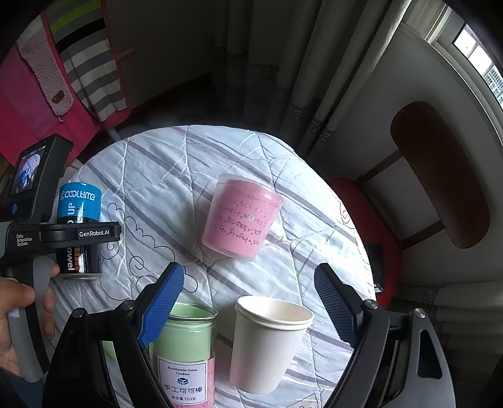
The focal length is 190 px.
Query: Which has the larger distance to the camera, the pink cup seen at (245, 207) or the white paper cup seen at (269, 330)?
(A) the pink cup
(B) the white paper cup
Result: A
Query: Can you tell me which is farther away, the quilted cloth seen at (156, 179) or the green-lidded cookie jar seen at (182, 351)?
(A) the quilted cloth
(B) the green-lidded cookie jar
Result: A
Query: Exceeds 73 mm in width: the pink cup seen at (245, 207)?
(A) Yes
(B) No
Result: B
